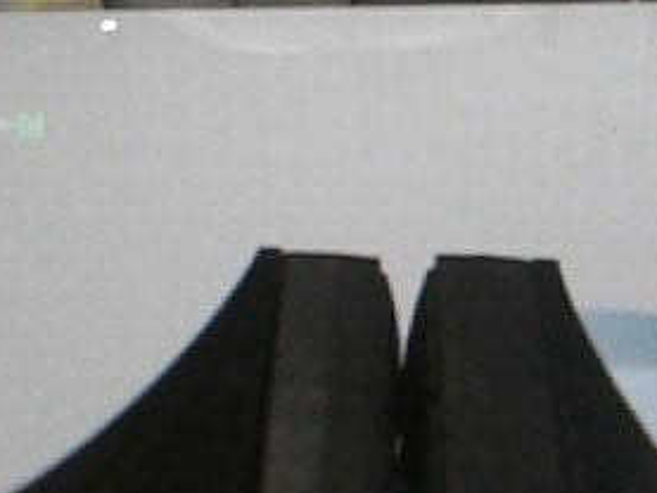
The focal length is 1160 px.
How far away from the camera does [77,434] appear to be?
440mm

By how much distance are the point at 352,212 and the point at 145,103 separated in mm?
206

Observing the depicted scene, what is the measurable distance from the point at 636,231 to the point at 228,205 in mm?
203

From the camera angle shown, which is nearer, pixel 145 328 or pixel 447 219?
pixel 145 328

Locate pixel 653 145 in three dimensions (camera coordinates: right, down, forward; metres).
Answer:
(0.181, -0.055, 0.637)

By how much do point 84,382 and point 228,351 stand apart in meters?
0.38

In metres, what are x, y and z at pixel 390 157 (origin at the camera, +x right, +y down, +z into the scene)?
(0.034, -0.049, 0.641)

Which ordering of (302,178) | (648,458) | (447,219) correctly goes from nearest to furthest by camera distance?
(648,458)
(447,219)
(302,178)

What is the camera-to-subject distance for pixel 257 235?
0.57 meters

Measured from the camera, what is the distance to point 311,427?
0.301 feet

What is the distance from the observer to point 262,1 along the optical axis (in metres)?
1.11

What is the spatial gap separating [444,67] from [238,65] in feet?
0.46

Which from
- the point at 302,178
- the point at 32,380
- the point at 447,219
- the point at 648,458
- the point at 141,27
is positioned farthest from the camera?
the point at 141,27

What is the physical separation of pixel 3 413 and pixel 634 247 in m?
0.28

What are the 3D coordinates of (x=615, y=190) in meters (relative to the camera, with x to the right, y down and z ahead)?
(0.147, -0.028, 0.590)

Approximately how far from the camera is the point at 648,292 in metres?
0.51

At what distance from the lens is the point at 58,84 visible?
0.77m

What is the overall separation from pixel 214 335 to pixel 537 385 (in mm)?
28

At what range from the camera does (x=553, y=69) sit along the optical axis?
2.460 ft

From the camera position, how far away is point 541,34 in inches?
32.27

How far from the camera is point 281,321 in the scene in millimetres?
105

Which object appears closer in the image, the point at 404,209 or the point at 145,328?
the point at 145,328
